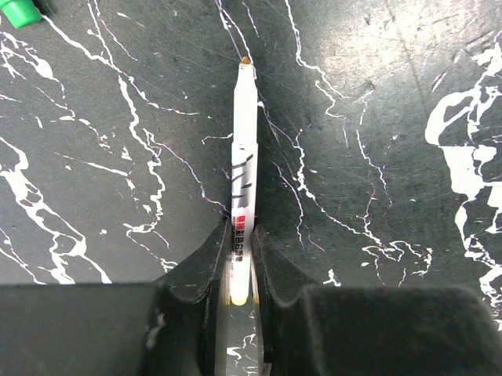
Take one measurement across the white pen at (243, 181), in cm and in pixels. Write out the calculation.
Actual size ≈ 1.0 cm
Opposite edges: (232, 181), (256, 181)
Size in pixels = 256 - 232 = 24 px
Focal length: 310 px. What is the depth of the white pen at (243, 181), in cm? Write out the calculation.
Distance from the camera = focal length · actual size / size in pixels = 310 · 1.0 / 24 = 12.9 cm
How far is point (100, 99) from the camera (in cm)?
11.6
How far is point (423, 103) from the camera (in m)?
0.108
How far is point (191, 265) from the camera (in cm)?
9.1
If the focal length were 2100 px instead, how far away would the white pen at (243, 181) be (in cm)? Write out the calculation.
Distance from the camera = focal length · actual size / size in pixels = 2100 · 1.0 / 24 = 87.5 cm
